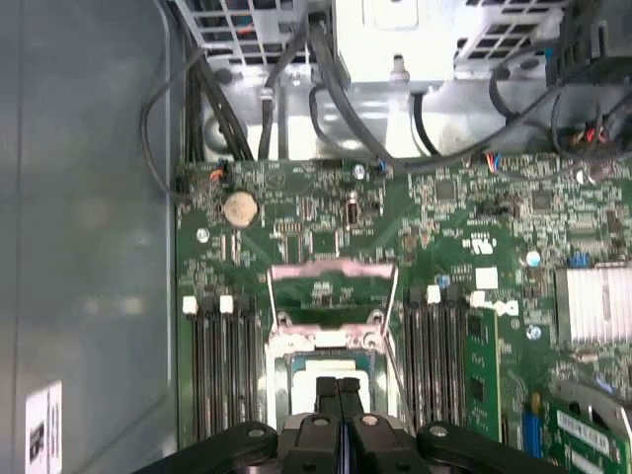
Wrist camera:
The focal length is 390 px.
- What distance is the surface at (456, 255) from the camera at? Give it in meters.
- 0.233m
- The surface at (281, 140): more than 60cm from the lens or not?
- nope
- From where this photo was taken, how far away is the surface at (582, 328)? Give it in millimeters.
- 220mm
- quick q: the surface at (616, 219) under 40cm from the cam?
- yep
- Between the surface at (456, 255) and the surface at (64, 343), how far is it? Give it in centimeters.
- 20.0cm
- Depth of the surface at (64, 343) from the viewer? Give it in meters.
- 0.133m
